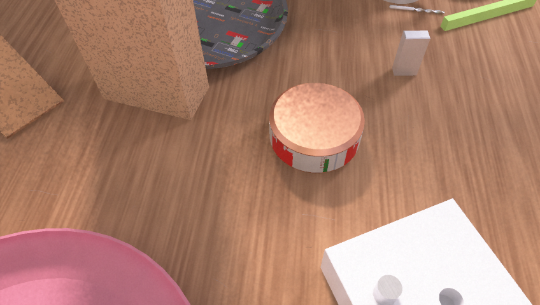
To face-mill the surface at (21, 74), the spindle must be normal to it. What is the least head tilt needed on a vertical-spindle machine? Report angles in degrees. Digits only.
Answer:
25
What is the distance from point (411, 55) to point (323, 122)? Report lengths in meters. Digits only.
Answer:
0.133
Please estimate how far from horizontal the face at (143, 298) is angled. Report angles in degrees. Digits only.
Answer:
21
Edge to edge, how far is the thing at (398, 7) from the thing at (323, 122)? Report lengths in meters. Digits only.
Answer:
0.179
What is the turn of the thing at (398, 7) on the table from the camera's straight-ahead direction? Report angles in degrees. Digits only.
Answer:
78
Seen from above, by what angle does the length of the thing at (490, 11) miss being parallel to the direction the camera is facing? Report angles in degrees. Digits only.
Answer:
70
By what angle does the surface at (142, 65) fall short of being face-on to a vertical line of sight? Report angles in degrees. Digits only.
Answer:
90
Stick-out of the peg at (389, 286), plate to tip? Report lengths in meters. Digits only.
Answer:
0.016
